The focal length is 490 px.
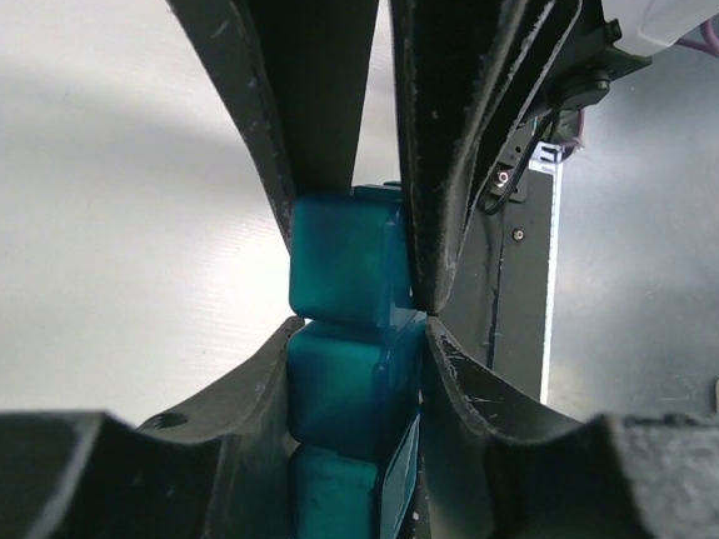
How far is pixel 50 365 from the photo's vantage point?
0.302 metres

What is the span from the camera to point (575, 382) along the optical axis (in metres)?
0.465

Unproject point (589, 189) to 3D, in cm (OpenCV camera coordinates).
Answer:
(23.7, -8.3, 49.7)

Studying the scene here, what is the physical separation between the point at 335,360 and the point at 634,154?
1.799 feet

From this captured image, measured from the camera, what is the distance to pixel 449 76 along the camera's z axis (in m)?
0.070

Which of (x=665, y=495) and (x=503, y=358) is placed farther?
(x=503, y=358)

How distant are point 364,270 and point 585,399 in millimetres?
451

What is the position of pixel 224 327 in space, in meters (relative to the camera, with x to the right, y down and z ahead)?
(-0.095, 0.040, 0.345)

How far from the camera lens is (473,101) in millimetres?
72

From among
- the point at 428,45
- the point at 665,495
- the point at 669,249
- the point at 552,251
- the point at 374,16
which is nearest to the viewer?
the point at 665,495

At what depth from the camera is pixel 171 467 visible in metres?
0.047

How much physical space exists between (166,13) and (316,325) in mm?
336

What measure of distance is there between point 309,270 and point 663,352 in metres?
0.547

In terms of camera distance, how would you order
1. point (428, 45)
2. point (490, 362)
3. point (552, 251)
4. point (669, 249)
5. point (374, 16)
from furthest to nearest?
point (669, 249) → point (552, 251) → point (490, 362) → point (374, 16) → point (428, 45)

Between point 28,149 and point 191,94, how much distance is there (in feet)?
0.360

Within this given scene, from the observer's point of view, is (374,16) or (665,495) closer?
(665,495)

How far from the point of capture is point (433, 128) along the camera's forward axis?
0.254 ft

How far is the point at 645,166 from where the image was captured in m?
0.536

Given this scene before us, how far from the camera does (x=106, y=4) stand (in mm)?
333

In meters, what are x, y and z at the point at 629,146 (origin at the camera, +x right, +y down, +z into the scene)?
(0.298, -0.135, 0.528)

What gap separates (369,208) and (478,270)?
0.355 metres

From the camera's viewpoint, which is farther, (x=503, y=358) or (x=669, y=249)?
(x=669, y=249)

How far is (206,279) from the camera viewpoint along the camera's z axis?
343mm
